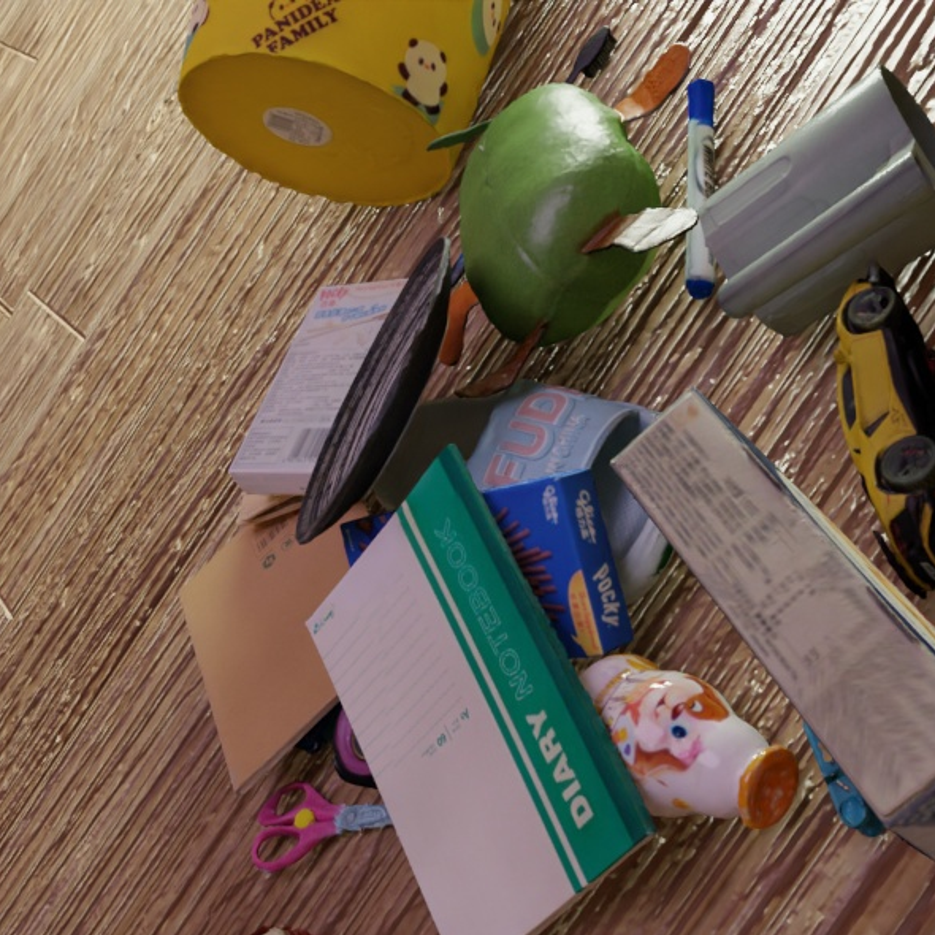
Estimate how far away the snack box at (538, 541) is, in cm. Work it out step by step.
Edges: (348, 560), (615, 560)
Real size: about 13.1 cm
Apparent size = 615 - 348 = 267 px
Focal length: about 1450 px
Depth = focal length * real size / apparent size = 1450 * 13.1 / 267 = 71.1 cm
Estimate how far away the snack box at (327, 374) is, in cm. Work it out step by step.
Edges: (361, 282), (259, 495)
Real size: about 14.7 cm
Apparent size = sqrt((361 - 259)^2 + (495 - 282)^2) = 236 px
Depth = focal length * real size / apparent size = 1450 * 14.7 / 236 = 90.3 cm
